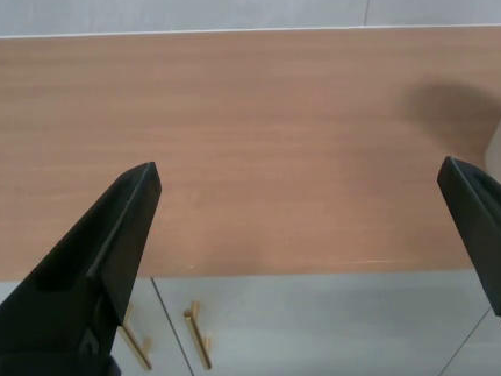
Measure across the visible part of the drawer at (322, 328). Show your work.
Real size ≈ 37.2 cm
Edges: (176, 332), (474, 324)
Size in pixels = sqrt((474 - 176)^2 + (332 - 324)^2) = 298 px
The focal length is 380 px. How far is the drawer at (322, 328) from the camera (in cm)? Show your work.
Depth = focal length * real size / size in pixels = 380 * 37.2 / 298 = 47.4 cm
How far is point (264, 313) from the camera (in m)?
0.416
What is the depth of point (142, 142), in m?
0.495
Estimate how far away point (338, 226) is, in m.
0.384
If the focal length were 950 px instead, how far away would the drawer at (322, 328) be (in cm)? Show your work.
Depth = focal length * real size / size in pixels = 950 * 37.2 / 298 = 118.6 cm
